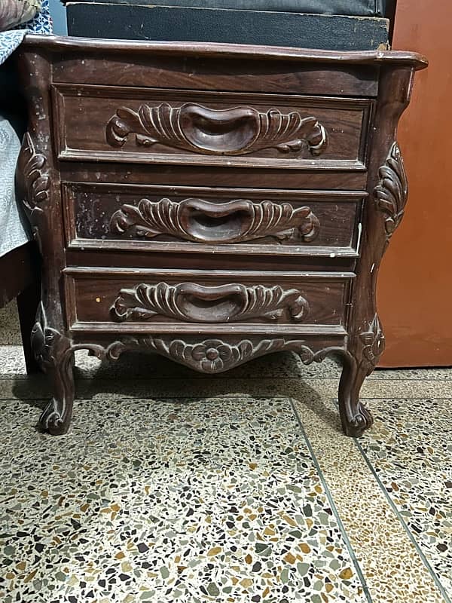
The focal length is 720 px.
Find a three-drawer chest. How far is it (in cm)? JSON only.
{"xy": [210, 204], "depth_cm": 103.0}
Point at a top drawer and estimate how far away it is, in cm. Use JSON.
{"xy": [209, 127], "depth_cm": 100.8}
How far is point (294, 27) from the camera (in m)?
1.054
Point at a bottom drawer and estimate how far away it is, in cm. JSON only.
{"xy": [203, 299], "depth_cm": 107.9}
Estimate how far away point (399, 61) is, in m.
0.973
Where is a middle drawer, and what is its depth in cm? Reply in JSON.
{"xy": [212, 218], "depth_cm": 105.4}
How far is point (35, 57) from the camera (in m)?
0.958
